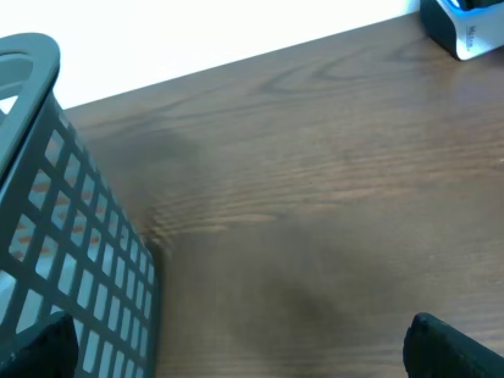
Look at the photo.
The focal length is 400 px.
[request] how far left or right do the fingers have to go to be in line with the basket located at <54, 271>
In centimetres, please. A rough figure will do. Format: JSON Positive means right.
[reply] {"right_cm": -11}
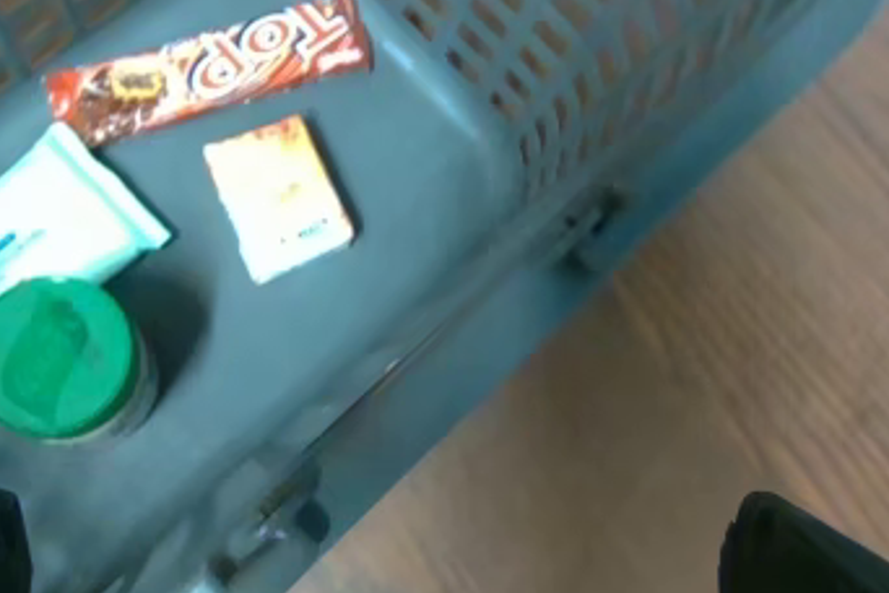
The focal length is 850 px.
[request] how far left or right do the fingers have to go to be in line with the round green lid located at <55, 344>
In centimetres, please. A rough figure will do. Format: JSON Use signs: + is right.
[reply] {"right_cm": -13}
